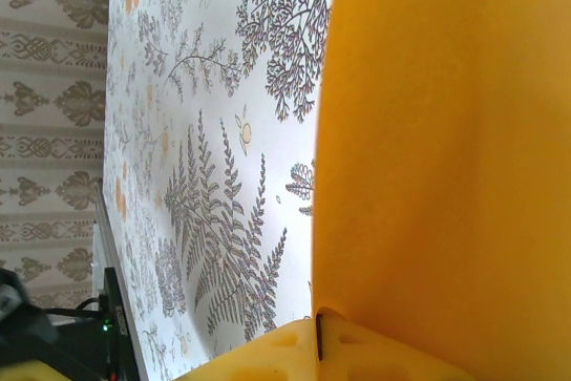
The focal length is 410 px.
Straight-line range from the fingertips to the plane seen at (479, 142): 56mm.
